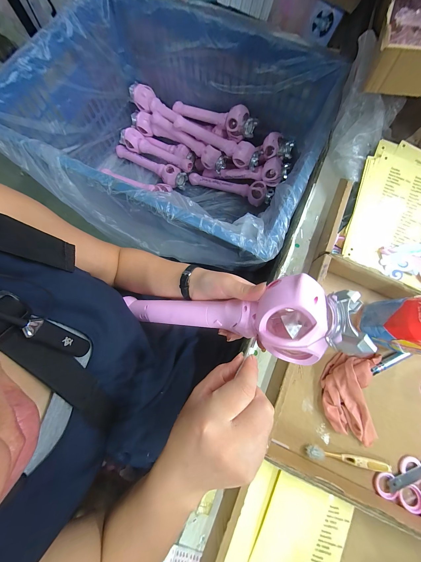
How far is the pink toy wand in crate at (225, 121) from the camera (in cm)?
75.6
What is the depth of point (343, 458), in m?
0.32
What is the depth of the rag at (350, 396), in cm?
33.5
